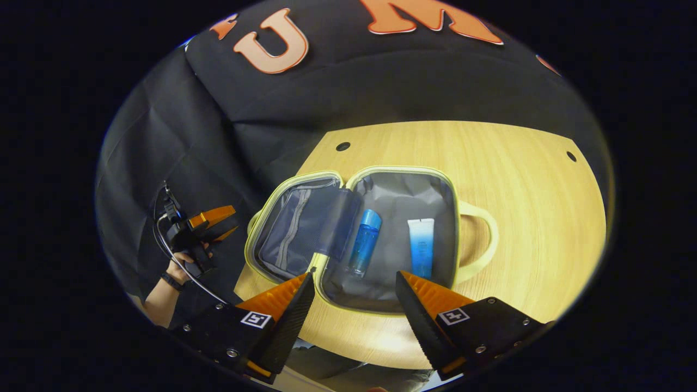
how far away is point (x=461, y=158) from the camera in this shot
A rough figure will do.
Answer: The depth at point (x=461, y=158) is 39 centimeters.
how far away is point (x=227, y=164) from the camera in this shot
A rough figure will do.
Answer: The depth at point (x=227, y=164) is 65 centimeters.
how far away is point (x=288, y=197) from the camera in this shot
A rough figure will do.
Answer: The depth at point (x=288, y=197) is 47 centimeters.
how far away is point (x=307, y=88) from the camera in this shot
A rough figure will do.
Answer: The depth at point (x=307, y=88) is 46 centimeters.
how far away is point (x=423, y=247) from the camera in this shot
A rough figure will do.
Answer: The depth at point (x=423, y=247) is 27 centimeters.
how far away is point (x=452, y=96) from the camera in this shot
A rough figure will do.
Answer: The depth at point (x=452, y=96) is 37 centimeters.
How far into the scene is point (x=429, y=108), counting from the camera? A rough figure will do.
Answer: In camera coordinates, point (x=429, y=108) has a depth of 44 centimeters.
